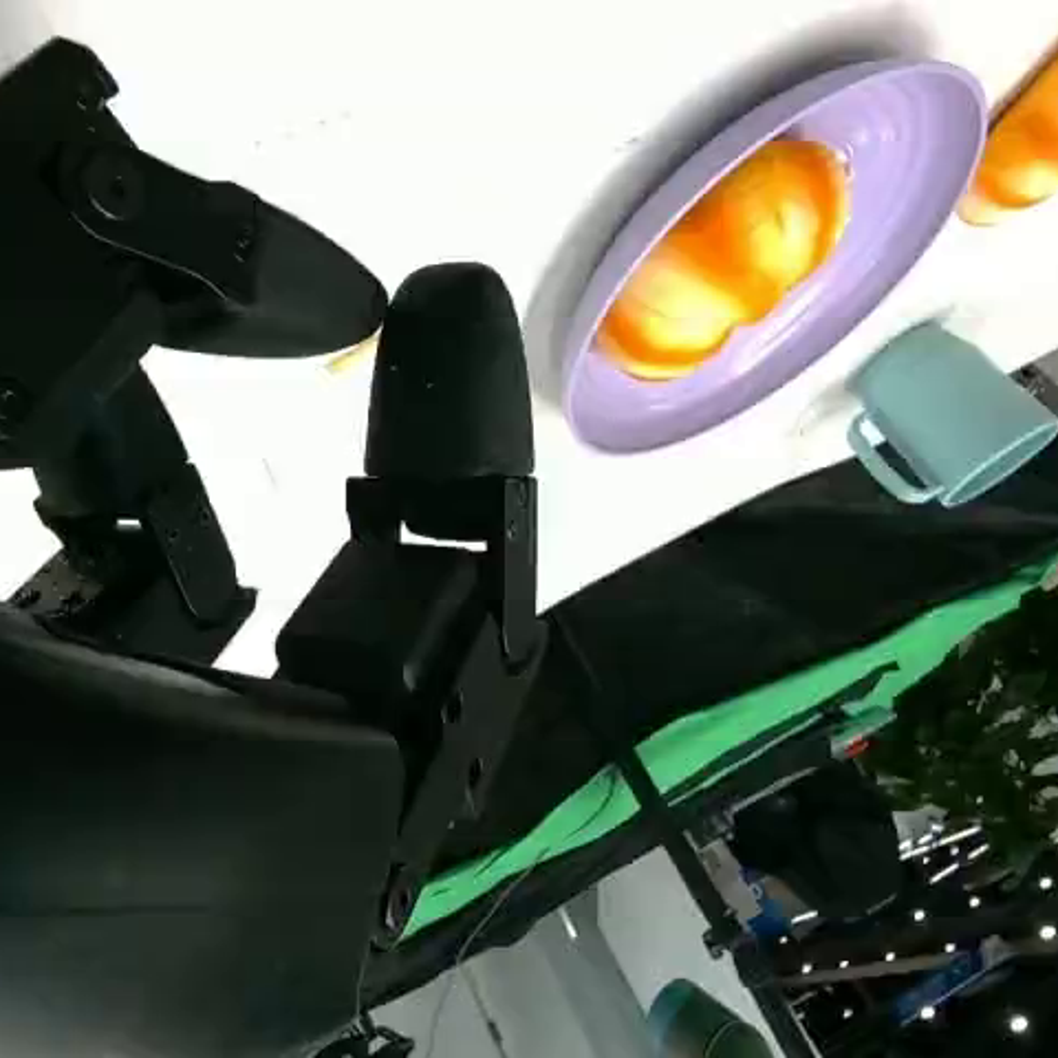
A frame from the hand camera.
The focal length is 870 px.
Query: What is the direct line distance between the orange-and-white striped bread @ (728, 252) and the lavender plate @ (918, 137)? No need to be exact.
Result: 12 centimeters
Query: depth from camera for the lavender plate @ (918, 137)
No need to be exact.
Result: 34 centimeters
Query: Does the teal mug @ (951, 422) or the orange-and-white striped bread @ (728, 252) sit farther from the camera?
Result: The teal mug
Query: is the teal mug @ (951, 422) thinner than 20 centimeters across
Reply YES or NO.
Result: YES
